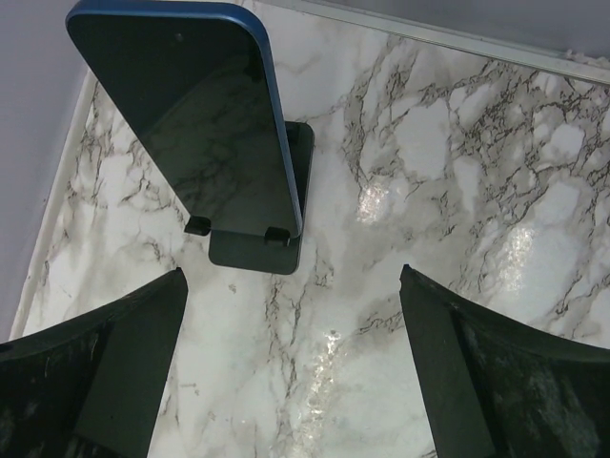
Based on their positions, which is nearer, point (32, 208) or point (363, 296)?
point (363, 296)

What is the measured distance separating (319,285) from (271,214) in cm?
9.1

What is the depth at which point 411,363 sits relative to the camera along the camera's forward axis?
0.899 feet

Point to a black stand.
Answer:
(259, 243)

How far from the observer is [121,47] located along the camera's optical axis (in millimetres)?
127

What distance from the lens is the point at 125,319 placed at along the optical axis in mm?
99

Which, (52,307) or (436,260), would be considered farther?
(52,307)

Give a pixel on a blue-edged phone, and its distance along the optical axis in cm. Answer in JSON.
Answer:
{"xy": [191, 114], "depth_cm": 15.2}

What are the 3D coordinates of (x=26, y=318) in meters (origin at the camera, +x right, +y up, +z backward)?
(-0.243, -0.075, -0.319)

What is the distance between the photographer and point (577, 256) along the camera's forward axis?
0.260 metres

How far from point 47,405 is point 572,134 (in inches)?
12.63

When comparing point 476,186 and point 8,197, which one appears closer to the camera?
point 476,186

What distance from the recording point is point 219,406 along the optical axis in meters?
0.293

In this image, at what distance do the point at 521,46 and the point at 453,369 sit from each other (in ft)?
0.921

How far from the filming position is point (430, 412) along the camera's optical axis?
0.116 m

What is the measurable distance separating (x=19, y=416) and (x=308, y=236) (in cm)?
23.0

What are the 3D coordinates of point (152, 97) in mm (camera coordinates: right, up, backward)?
(-61, 53, -147)

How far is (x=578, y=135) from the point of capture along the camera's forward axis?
261 millimetres

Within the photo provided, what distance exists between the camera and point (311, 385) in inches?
11.17
